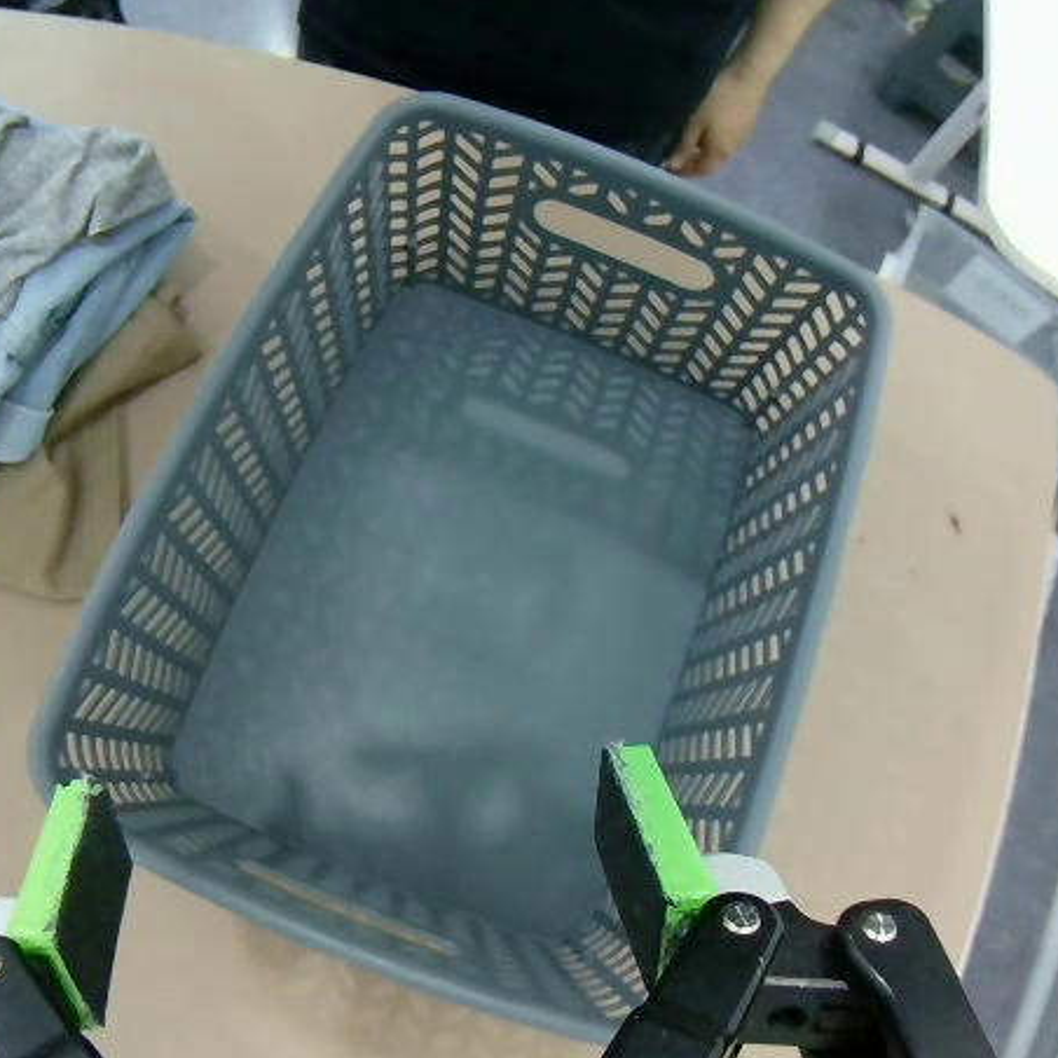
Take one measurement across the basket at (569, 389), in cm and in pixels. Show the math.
True span ~ 23.2 cm
Edge pixels: (183, 426), (801, 696)
Apparent span = sqrt((801 - 183)**2 + (696 - 426)**2) = 674 px
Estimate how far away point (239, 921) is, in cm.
34.4
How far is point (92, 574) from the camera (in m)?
0.368
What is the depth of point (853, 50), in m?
1.802
